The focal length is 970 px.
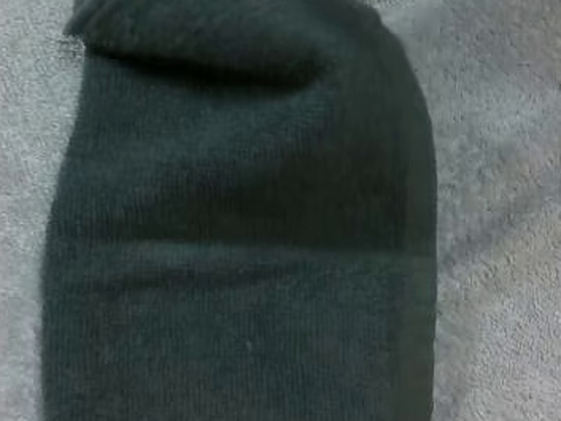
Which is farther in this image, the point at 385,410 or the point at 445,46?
the point at 445,46

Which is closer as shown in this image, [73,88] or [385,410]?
[385,410]

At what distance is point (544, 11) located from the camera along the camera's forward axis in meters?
0.40

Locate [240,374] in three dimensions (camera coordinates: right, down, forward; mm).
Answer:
(-14, 58, 340)

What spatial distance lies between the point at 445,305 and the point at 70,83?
167 millimetres

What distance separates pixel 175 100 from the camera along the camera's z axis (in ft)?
1.24

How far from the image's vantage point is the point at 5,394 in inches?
13.36

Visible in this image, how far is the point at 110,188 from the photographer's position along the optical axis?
360 mm

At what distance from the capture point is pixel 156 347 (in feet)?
1.12

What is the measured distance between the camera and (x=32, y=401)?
1.112ft

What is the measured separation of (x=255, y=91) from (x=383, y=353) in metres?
0.11

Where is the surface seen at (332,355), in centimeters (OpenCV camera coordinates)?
(1.9, 5.2, 34.4)

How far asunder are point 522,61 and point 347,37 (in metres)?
0.07

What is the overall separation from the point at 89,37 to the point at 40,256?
89 mm

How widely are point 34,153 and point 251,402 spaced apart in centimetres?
12.5

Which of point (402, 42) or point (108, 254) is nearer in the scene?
point (108, 254)

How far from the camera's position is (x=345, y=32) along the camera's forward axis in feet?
1.25

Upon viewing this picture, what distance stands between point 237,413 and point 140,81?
13.4 centimetres

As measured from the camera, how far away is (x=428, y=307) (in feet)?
1.17

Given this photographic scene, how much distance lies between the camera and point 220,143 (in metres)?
0.36

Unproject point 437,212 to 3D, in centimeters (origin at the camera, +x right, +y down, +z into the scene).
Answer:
(6.1, 0.0, 37.0)
